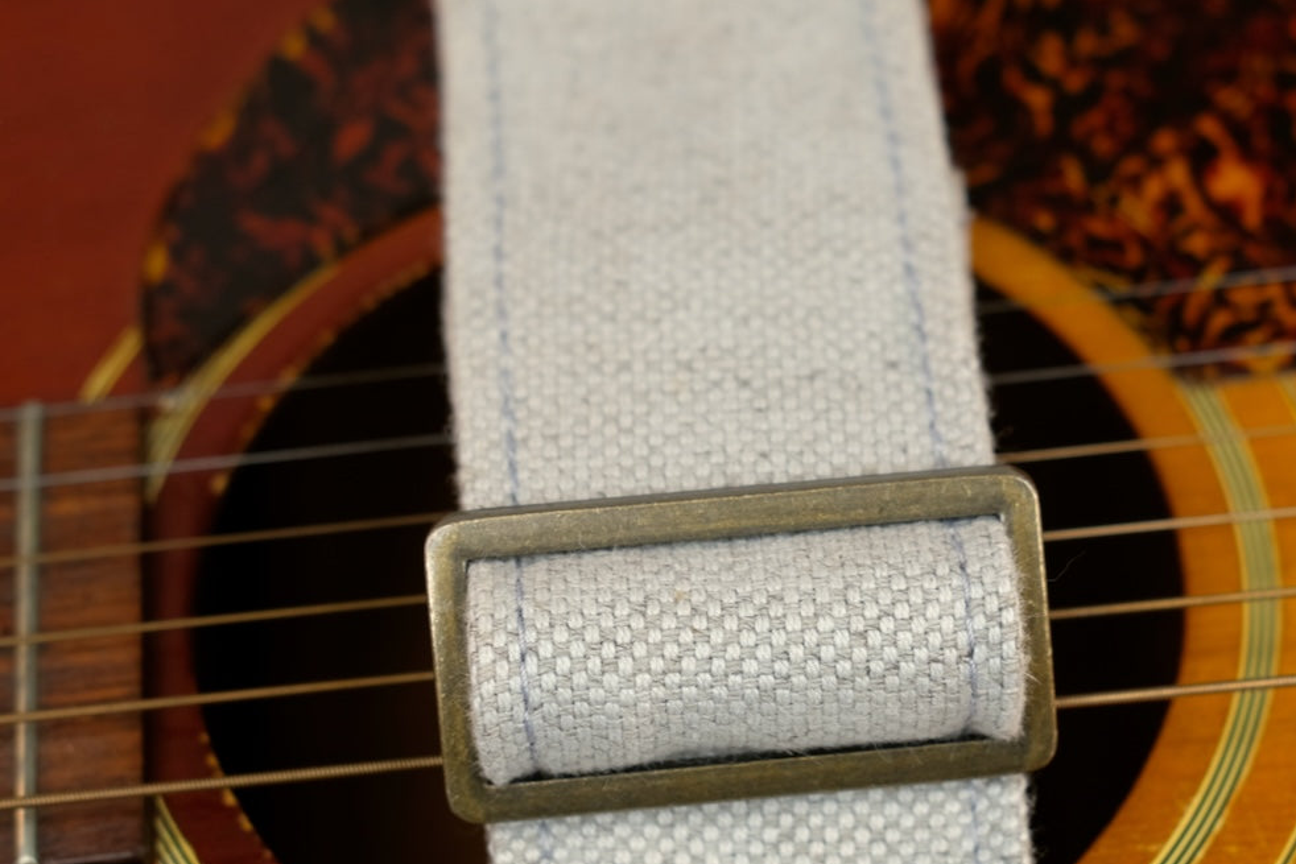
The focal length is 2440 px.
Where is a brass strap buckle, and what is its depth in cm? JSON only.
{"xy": [731, 523], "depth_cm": 23.6}
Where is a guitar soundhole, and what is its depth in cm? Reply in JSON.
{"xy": [404, 813], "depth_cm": 24.4}
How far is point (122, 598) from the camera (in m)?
0.251
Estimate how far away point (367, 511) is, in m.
0.257
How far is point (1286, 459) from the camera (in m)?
0.259
